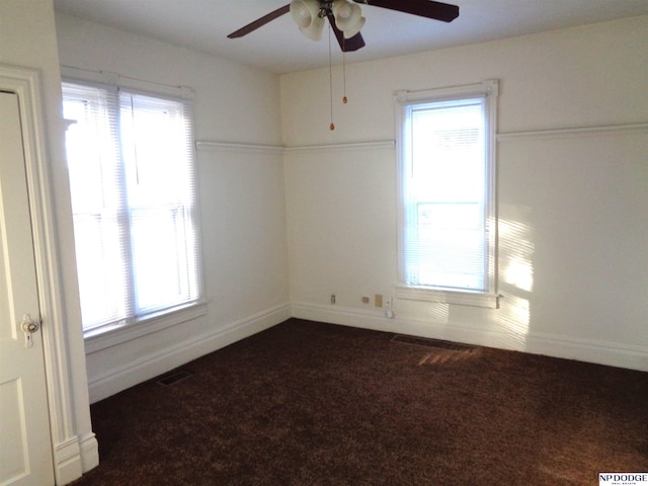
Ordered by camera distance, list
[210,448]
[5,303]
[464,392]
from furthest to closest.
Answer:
[464,392] > [210,448] > [5,303]

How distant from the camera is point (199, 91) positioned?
4.20 metres

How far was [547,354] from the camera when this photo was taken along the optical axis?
13.4 ft

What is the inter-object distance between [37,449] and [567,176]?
13.4 ft

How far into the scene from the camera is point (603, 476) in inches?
97.5

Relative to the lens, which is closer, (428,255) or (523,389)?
(523,389)

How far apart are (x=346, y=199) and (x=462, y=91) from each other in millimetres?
1535

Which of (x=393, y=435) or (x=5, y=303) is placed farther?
(x=393, y=435)

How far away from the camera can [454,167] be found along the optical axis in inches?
171

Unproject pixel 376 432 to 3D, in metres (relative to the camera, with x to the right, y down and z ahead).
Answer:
(0.32, 1.18, 2.96)

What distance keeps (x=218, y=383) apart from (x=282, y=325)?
151 cm

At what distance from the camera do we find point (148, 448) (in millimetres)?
2857

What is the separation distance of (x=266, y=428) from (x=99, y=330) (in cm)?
145

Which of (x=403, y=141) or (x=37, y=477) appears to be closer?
(x=37, y=477)

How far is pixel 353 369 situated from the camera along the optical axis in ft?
13.0

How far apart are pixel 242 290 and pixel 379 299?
55.1 inches

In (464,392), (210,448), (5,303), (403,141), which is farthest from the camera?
(403,141)

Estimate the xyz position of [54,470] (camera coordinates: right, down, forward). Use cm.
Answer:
(-143, 120, 251)

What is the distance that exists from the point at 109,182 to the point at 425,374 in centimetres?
284

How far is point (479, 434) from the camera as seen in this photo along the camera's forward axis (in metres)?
2.90

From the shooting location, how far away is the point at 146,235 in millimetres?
3816

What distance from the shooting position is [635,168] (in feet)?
12.0

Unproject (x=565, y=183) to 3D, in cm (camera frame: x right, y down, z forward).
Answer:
(199, -49, 391)
